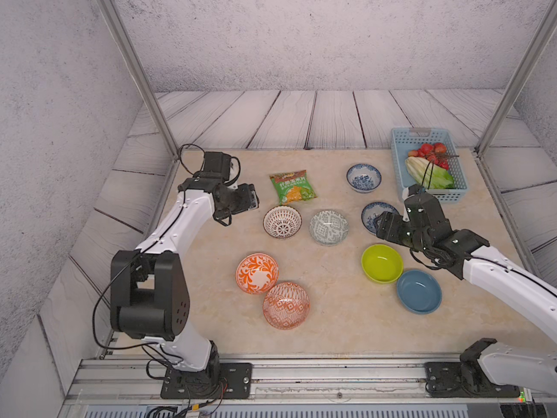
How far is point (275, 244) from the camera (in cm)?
98.3
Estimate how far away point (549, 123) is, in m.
0.927
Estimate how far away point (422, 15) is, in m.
0.901
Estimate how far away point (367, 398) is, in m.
0.728
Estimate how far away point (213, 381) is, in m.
0.671
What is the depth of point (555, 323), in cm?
44.2
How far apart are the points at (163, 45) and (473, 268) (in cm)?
98.3
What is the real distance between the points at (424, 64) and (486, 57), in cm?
19.0
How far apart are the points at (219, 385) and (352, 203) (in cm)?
61.6
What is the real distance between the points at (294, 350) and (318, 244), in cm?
28.7
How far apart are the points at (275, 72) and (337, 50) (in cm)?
20.8
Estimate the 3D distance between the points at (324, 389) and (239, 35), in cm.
94.8
